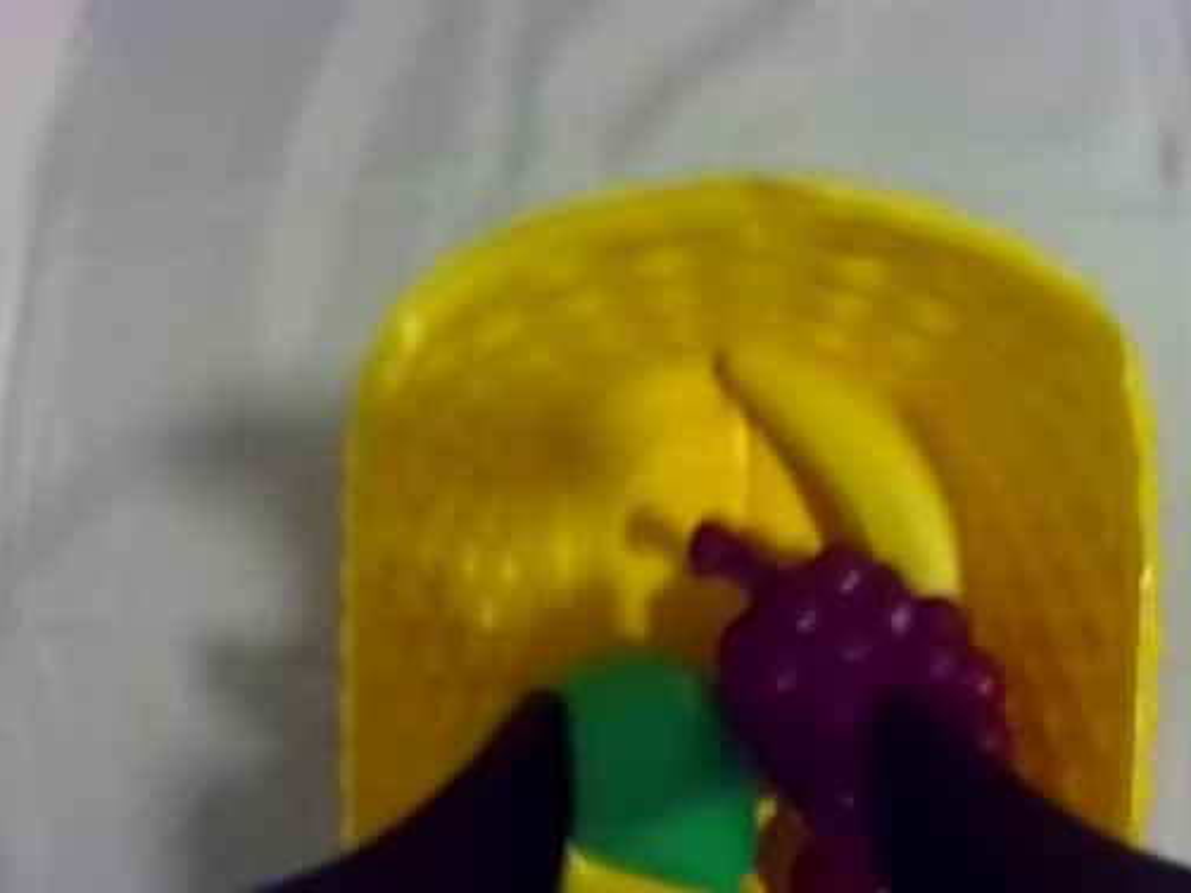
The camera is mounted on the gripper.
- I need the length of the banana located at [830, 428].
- 9.6 cm
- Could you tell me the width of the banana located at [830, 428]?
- 3.1 cm
